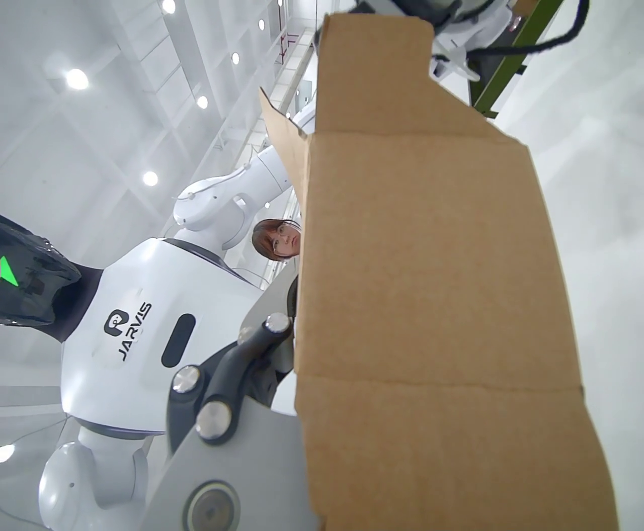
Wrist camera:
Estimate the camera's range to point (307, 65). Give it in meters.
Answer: about 5.760 meters
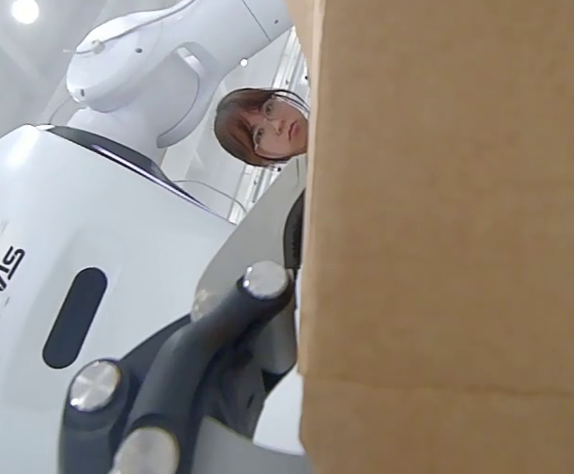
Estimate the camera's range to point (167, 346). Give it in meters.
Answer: about 0.077 meters
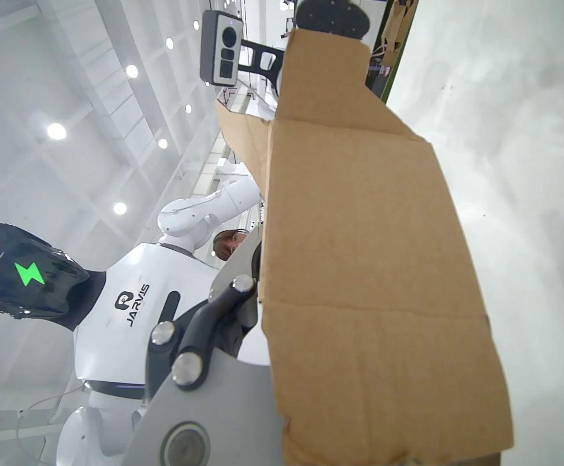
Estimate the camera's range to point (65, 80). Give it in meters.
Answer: about 3.302 meters
